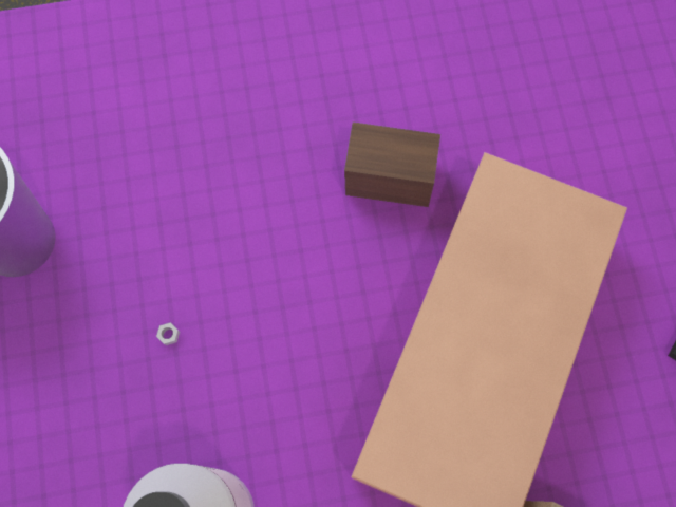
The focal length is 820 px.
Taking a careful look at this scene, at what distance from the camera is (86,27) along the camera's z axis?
64.0 cm

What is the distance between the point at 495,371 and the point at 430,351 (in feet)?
0.137

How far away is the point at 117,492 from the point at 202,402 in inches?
3.06

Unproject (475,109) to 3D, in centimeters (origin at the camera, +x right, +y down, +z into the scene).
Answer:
(10.4, -10.9, 61.3)

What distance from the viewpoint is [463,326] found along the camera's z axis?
504mm

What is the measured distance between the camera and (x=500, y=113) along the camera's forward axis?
611 mm

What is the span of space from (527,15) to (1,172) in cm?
40.2

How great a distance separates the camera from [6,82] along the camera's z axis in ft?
2.060

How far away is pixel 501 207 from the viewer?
1.724ft

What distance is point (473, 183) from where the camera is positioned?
0.531 metres

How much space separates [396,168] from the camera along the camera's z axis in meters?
0.550

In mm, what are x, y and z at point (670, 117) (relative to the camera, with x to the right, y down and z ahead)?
(251, -103, 607)

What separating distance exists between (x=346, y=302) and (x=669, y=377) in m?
0.228

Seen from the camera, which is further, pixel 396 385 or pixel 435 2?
pixel 435 2

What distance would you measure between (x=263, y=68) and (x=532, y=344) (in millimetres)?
294

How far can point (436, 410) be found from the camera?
0.490m

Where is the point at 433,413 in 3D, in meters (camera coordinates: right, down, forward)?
(0.058, 0.096, 0.490)

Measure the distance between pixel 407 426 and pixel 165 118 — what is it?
0.295 meters

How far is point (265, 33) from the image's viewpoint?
0.635 meters
